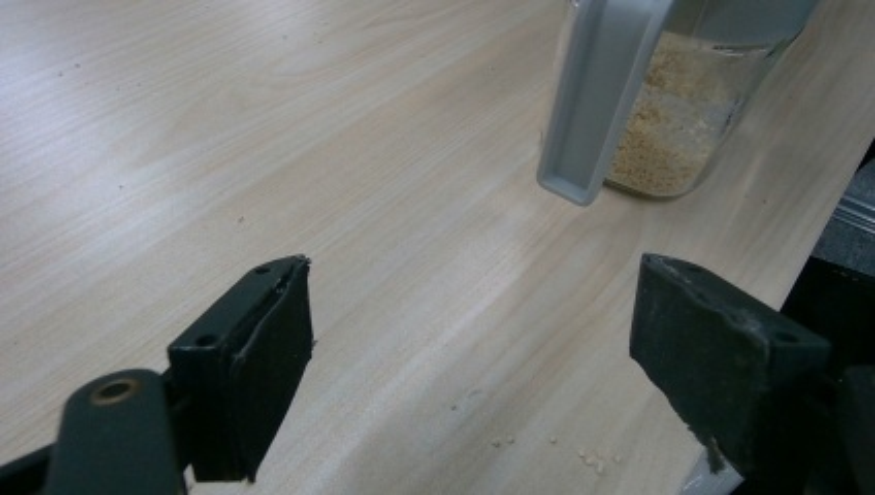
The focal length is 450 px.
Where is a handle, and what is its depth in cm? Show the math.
Location: (609, 40)
Edge pixels: (559, 76), (632, 105)
Span in the image = sqrt((632 - 559)^2 + (105 - 76)^2) = 79 px
True span ≈ 2.3 cm
Depth = focal length * true span / span in the image = 450 * 2.3 / 79 = 13.1 cm
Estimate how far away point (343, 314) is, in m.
0.16
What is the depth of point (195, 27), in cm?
28.6
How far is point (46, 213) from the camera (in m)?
0.19
